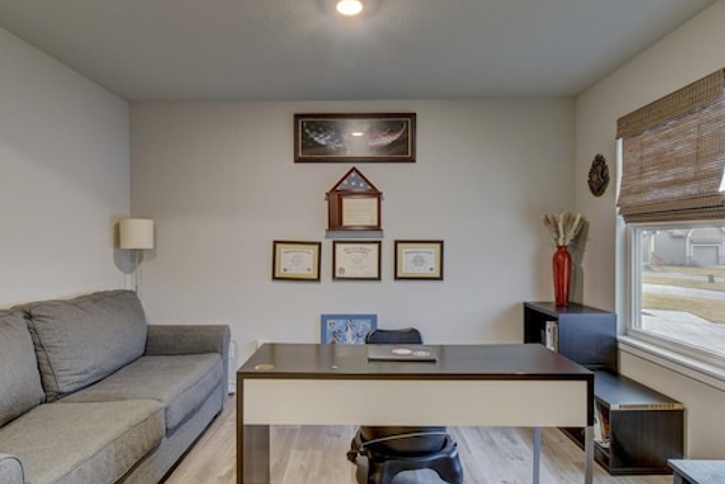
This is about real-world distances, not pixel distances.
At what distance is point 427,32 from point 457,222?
1.61 meters

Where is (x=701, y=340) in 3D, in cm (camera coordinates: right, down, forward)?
(188, 55, 236)

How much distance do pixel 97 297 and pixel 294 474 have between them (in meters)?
1.75

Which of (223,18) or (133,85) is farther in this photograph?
(133,85)

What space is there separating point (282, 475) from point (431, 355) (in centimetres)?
119

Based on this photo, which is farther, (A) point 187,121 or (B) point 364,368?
(A) point 187,121

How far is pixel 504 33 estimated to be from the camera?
2453 millimetres

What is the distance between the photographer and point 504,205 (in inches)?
141

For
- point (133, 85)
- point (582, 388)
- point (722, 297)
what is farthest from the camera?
point (133, 85)

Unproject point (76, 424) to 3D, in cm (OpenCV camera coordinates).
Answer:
(-128, 81, 186)

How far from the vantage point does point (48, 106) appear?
9.02ft

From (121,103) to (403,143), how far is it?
2.41 m

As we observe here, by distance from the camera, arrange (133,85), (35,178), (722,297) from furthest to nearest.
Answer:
1. (133,85)
2. (35,178)
3. (722,297)

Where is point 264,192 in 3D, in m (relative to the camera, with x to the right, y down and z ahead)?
(-0.84, -0.43, 3.61)

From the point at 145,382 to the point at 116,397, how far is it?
0.72 feet

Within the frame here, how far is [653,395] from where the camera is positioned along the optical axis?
2.50 meters

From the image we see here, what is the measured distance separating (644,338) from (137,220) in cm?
375

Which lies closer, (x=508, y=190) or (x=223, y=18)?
(x=223, y=18)

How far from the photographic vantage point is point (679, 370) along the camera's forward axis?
2385 millimetres

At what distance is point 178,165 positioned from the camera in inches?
143

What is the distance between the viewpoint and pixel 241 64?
9.38 ft

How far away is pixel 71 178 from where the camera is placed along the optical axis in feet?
9.69

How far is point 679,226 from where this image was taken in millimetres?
2533
